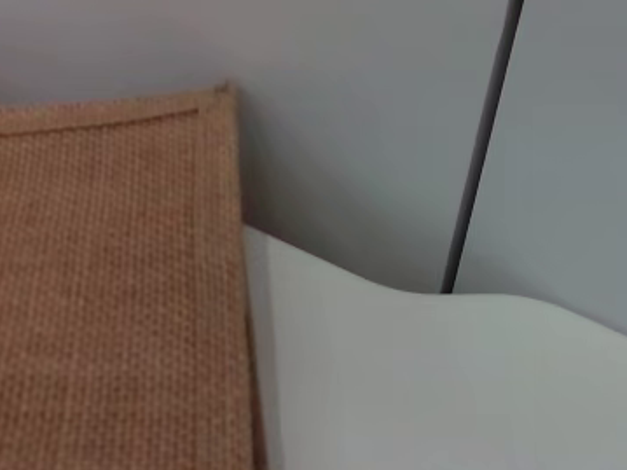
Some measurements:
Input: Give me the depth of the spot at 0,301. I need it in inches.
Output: 13 inches
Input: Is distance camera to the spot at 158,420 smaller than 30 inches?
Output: yes
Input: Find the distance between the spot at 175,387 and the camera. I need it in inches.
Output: 13 inches
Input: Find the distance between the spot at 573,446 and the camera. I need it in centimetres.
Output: 32 centimetres
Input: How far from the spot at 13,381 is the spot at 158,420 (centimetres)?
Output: 4 centimetres
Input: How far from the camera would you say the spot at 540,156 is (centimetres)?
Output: 32 centimetres
